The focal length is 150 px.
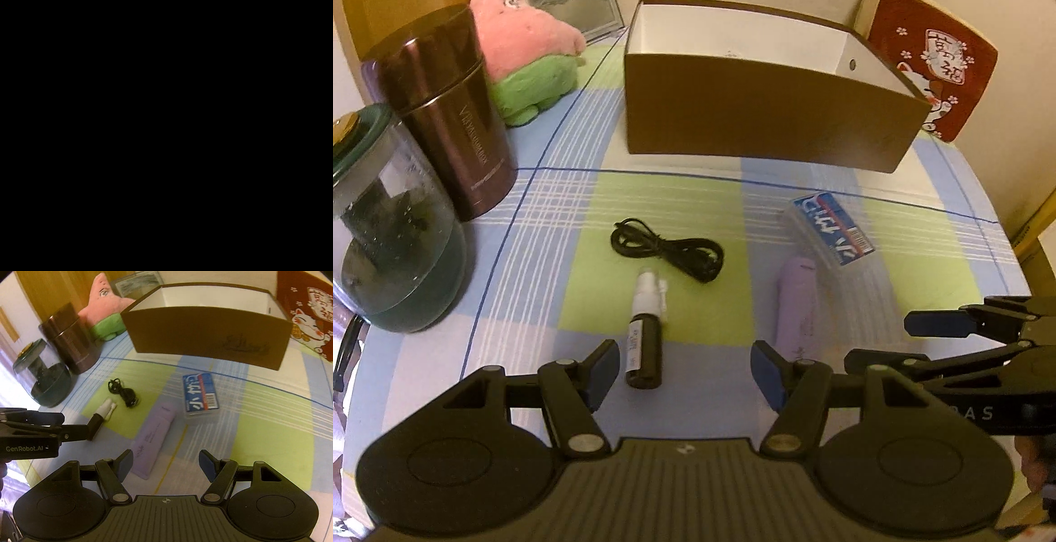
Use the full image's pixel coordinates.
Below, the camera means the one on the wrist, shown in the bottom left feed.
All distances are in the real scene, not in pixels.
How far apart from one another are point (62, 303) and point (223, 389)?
1.668 ft

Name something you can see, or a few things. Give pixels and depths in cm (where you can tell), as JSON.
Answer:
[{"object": "blue label", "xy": [200, 394], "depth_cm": 22.5}, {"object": "coiled black cable", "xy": [122, 394]}, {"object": "white cap", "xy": [102, 415], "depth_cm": 26.5}, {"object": "lilac case", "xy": [154, 438], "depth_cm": 21.4}, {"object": "open brown cardboard box", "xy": [208, 334], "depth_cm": 25.3}]

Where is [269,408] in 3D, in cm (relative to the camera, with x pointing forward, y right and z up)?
(22.1, 17.3, 1.1)

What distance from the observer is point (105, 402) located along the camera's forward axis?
277 millimetres

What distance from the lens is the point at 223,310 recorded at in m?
0.199

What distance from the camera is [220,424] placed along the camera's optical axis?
0.226 meters

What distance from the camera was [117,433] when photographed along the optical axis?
254 millimetres

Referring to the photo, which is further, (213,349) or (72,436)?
(213,349)

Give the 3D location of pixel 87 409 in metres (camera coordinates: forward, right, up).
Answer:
(0.300, -0.167, 0.012)

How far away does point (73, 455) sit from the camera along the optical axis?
0.806 feet

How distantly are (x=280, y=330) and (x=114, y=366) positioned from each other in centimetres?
37.1

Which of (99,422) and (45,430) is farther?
(99,422)

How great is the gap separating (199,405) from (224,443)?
6.6 centimetres

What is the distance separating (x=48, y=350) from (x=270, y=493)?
0.423 meters

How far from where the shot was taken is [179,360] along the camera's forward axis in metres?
0.321

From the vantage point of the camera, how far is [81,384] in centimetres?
35.5

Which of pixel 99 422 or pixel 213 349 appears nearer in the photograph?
pixel 99 422

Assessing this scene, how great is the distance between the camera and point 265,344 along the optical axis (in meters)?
0.219
